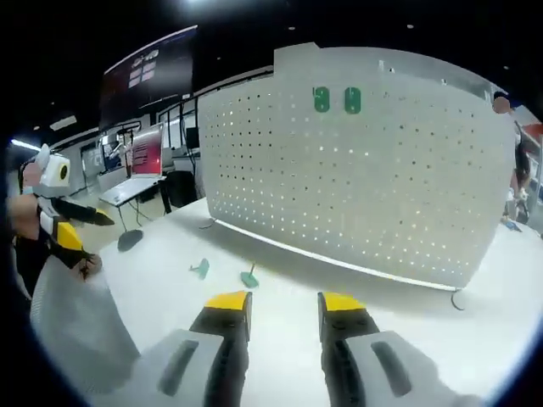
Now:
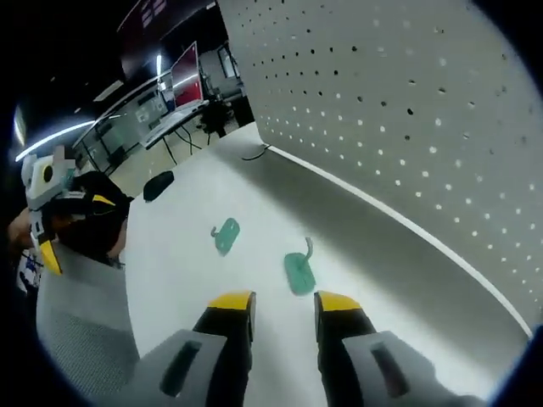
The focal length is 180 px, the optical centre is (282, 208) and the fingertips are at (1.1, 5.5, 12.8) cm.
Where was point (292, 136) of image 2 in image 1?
[233, 213]
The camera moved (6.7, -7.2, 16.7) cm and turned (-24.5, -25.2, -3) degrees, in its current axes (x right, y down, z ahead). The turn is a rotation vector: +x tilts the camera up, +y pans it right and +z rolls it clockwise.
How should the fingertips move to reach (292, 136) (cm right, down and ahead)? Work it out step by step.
Match in image 1: (233, 213)
Lens distortion: small
With the camera's turn undone = (233, 213) rotated by (24.5, 25.2, 3) degrees = (316, 131)
Disparity in x = 316 - 292 = 24 px
Pixels from centre = 316 - 282 = 34 px
Depth = (focal length * move right - pixels from centre * move ahead) / disparity = (180 * 6.7 - 34 * 16.7) / 24 = (1206 - 567.8) / 24 = 638.2 / 24 = 26.6 cm
Right of the camera: about 1.6 cm
Down from the camera: about -11.2 cm
Offset = (right, down, depth) - fingertips = (1.6, -11.2, 26.6) - (1.1, 5.5, 12.8) = (0.5, -16.7, 13.8) cm
Between the fingers? no
